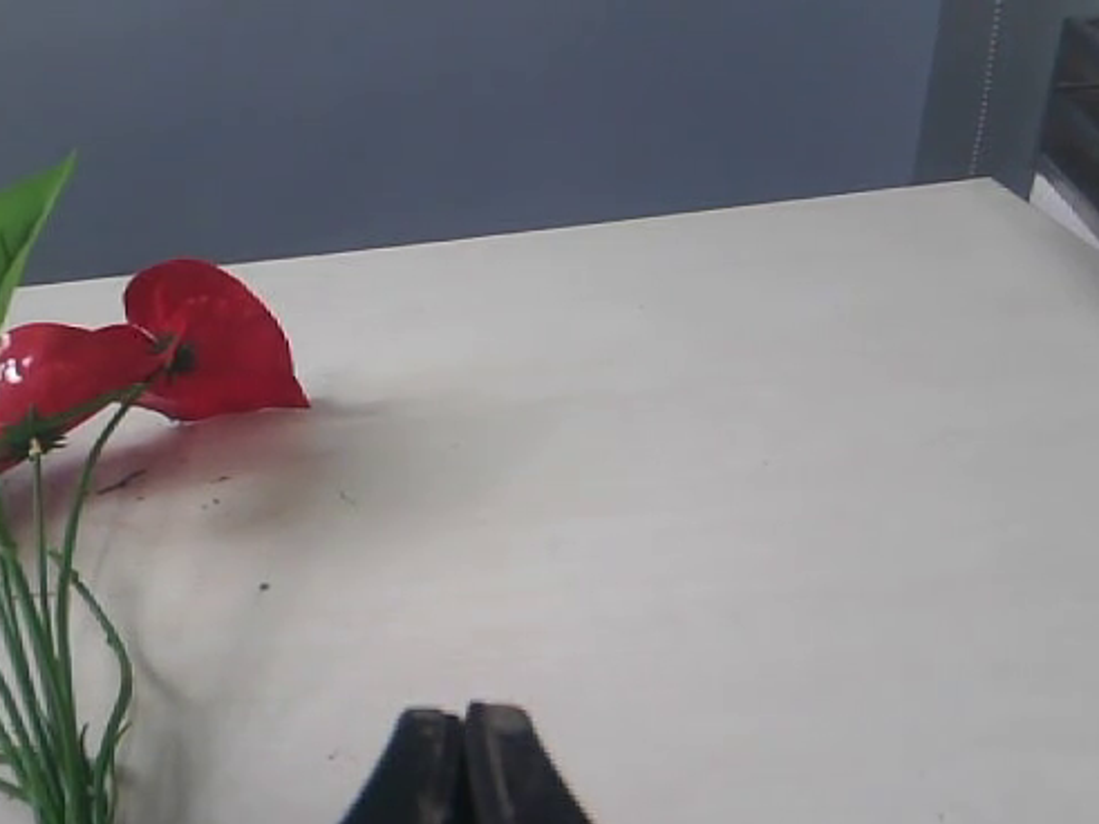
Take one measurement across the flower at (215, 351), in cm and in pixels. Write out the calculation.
Real span ≈ 7.5 cm
Edge pixels: (202, 262), (225, 413)
Span in the image = √((225 − 202)² + (413 − 262)²) = 153 px
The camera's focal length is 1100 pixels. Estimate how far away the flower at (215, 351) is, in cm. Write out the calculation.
Distance from the camera = focal length × real span ÷ span in the image = 1100 × 7.5 ÷ 153 = 53.9 cm
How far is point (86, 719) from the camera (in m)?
0.394
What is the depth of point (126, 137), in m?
0.905
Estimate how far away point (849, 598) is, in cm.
41.0
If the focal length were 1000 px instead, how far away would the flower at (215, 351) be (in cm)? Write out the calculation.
Distance from the camera = focal length × real span ÷ span in the image = 1000 × 7.5 ÷ 153 = 49.0 cm
